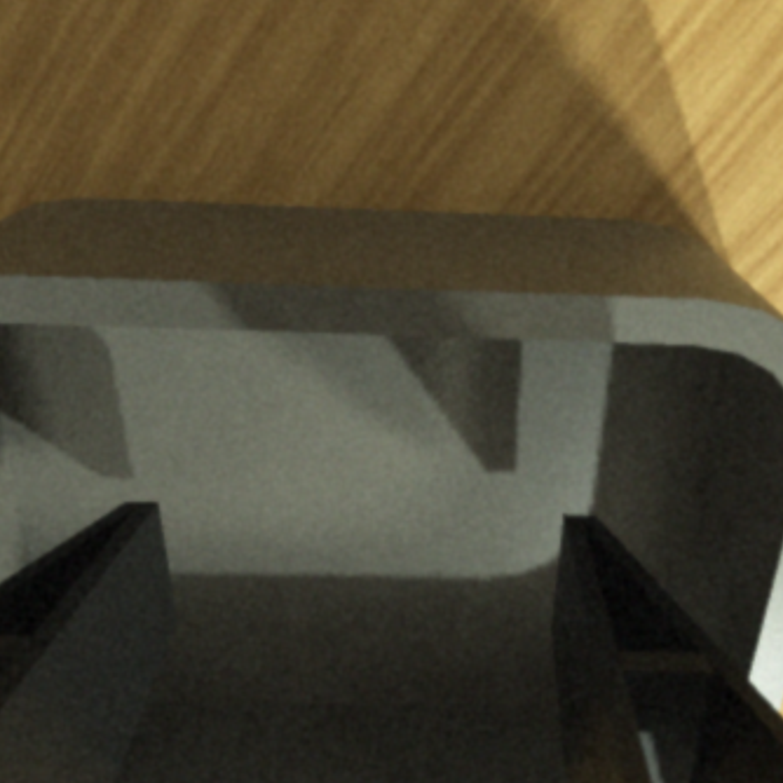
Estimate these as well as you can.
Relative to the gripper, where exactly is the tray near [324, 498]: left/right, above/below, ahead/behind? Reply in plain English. To get to the tray near [324, 498]: 0.6 cm left, 0.1 cm up and 1.2 cm forward.
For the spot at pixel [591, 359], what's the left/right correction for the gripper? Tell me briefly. Approximately 2.6 cm right.
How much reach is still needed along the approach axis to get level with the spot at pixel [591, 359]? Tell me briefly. About 1.4 cm.
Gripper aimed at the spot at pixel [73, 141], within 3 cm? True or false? false
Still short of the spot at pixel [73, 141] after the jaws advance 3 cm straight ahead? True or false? false
